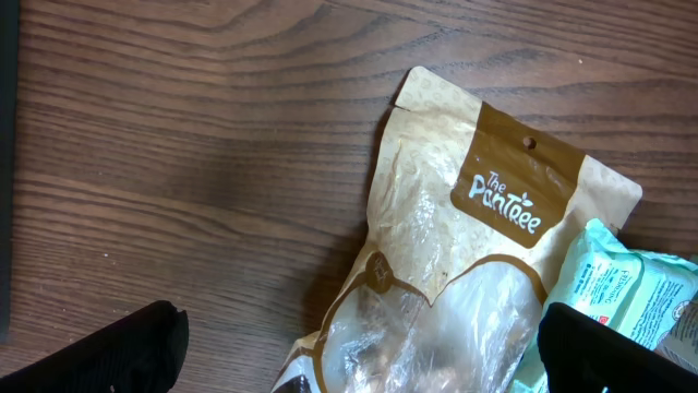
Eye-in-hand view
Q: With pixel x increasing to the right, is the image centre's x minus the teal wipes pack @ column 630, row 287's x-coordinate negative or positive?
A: negative
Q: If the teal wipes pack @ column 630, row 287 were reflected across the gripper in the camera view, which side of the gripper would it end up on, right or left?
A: left
